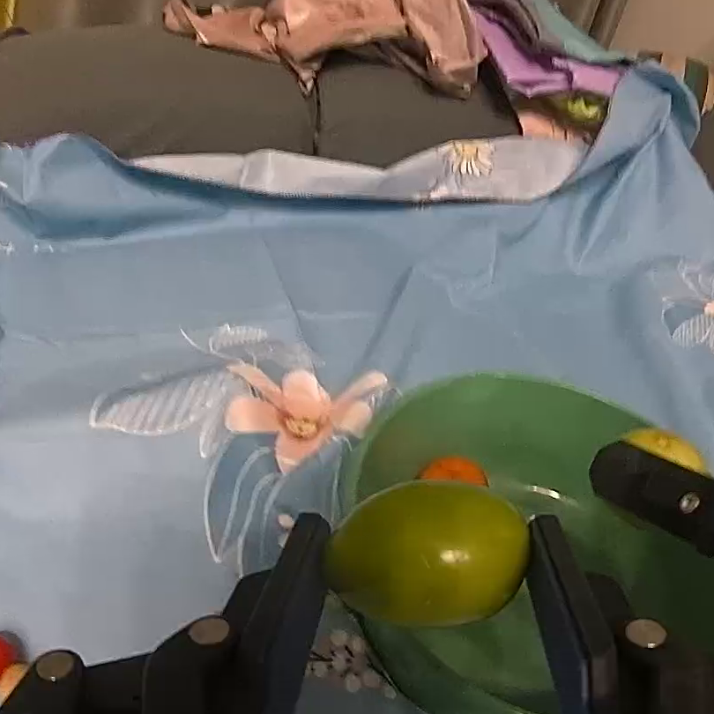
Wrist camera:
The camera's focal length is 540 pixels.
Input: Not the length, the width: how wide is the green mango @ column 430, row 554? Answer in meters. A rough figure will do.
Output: 0.04
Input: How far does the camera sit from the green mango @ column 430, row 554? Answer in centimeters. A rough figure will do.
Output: 10
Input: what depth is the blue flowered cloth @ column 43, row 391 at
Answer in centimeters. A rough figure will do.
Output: 27
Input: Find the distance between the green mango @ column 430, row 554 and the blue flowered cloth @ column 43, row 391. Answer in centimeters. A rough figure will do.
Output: 30
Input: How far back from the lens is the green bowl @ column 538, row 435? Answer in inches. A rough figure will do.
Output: 13
